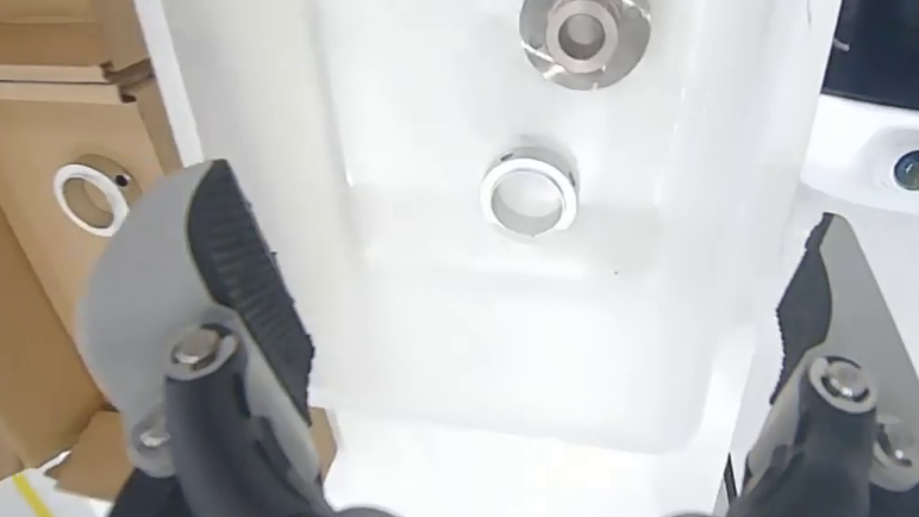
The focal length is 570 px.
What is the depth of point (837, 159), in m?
0.603
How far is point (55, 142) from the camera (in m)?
0.328
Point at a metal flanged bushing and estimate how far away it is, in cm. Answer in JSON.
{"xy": [585, 23], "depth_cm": 23.1}
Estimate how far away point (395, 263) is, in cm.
33.1
